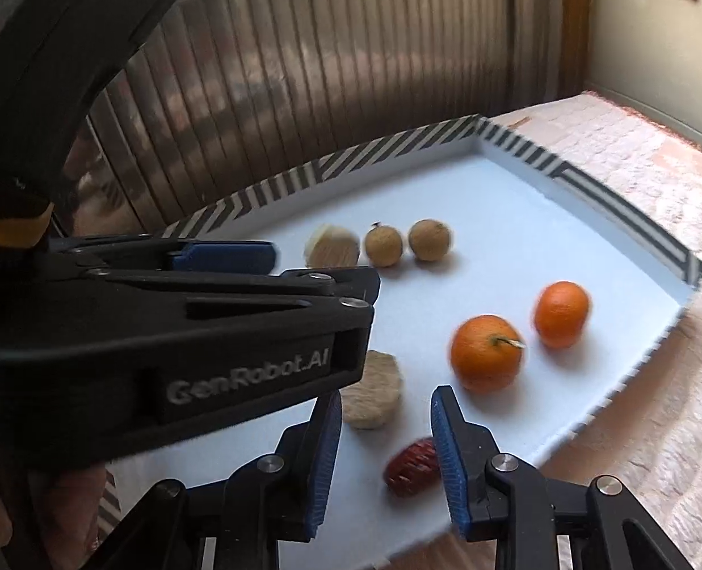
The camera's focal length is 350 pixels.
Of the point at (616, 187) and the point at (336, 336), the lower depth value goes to the point at (336, 336).
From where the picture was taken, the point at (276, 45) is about 28.9 centimeters away.
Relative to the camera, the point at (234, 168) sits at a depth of 34.4 centimeters.
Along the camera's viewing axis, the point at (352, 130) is 40.3 centimeters out.
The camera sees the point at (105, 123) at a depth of 23.4 centimeters.
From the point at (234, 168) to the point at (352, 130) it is 15.3 centimeters.
